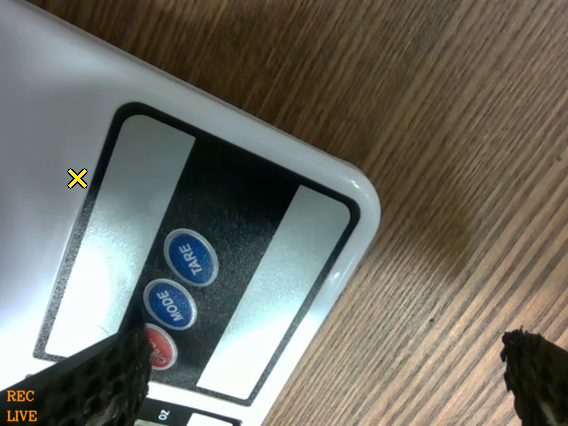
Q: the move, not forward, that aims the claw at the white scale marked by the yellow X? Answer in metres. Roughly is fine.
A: That's 0.05 m to the left and 0.04 m up.
